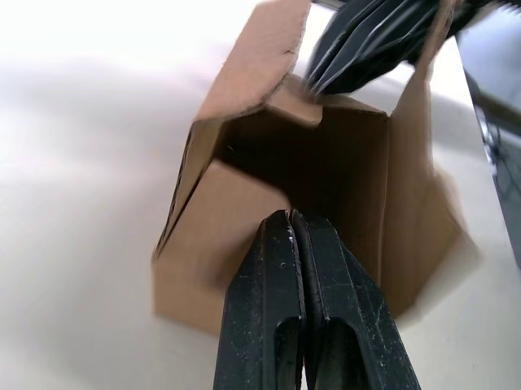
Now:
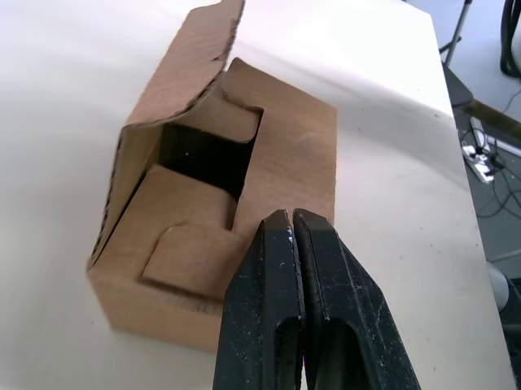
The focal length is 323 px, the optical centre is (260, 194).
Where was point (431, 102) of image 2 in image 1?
[452, 98]
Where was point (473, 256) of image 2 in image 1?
[503, 255]
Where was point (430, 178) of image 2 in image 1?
[457, 176]
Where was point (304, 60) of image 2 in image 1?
hidden
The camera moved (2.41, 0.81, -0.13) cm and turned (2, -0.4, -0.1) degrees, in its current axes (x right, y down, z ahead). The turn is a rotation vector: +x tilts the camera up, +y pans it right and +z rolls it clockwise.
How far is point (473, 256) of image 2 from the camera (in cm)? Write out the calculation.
Same point in image 1: (503, 255)
Lens distortion: small
Without the rotation = (503, 255) rotated by (-2, 0.4, 0.1) degrees = (508, 268)
Shift in x = 508 - 473 = 35 px
Pixels from centre = 508 - 260 = 248 px
Depth = (focal length × move right - pixels from centre × move ahead) / shift = (323 × 2.41 - 248 × (-0.13)) / 35 = (778.43 - (-32.24)) / 35 = 810.67 / 35 = 23.2 cm
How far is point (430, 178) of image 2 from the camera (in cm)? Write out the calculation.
Same point in image 1: (457, 176)
Lens distortion: small
Without the rotation = (457, 176) rotated by (-2, 0.4, 0.1) degrees = (460, 188)
Shift in x = 460 - 430 = 30 px
Pixels from centre = 460 - 260 = 200 px
Depth = (focal length × move right - pixels from centre × move ahead) / shift = (323 × 2.41 - 200 × (-0.13)) / 30 = (778.43 - (-26)) / 30 = 804.43 / 30 = 26.8 cm
